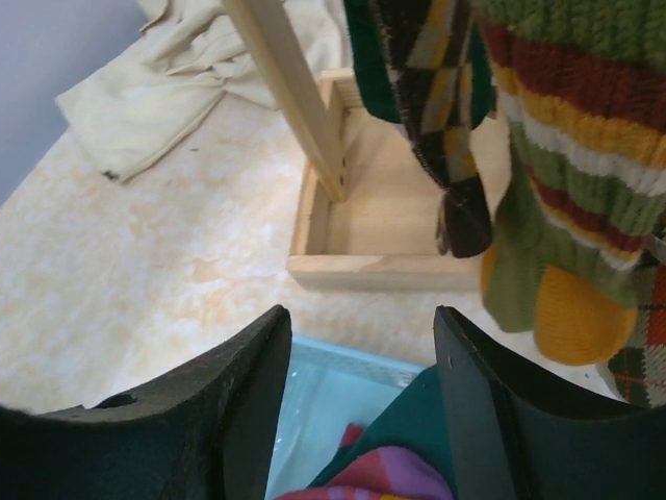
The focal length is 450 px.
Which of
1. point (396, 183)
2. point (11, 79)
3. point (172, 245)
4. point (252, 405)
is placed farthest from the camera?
point (11, 79)

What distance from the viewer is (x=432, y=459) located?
301 mm

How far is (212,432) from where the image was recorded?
0.08 metres

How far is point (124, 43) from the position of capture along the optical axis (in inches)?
28.31

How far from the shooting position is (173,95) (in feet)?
1.99

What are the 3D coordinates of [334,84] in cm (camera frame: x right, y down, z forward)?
(0.3, -17.7, 48.5)

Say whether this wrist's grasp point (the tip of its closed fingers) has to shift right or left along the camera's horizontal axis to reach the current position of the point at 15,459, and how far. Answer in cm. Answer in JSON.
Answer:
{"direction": "left", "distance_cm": 3.8}

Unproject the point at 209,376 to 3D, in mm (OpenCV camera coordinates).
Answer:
(-23, 24, 89)

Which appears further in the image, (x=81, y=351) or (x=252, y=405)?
(x=81, y=351)

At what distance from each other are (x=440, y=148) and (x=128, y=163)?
0.52m

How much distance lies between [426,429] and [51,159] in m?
0.60

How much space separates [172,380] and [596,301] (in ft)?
0.44

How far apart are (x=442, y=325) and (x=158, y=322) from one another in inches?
16.25

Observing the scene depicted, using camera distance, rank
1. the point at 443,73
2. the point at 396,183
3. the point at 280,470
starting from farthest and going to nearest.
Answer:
the point at 396,183, the point at 280,470, the point at 443,73

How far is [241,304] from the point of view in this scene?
0.46 m

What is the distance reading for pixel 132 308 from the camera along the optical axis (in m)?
0.50

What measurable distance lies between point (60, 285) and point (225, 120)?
270 millimetres

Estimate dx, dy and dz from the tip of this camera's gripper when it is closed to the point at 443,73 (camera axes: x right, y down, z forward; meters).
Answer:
(0.023, -0.074, -0.017)

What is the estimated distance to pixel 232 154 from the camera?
550 millimetres

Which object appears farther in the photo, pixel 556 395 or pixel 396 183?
pixel 396 183

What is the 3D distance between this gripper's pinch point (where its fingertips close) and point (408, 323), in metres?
0.27

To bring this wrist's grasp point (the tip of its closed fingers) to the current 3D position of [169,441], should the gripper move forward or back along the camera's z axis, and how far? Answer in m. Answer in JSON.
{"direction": "back", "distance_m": 0.087}

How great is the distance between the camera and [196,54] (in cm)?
59.9

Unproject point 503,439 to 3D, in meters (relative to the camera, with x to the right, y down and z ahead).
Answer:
(0.028, 0.031, 0.071)

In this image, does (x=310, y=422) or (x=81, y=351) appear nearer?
(x=310, y=422)

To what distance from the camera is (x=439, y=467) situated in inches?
11.74

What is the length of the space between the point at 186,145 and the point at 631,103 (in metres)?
0.56
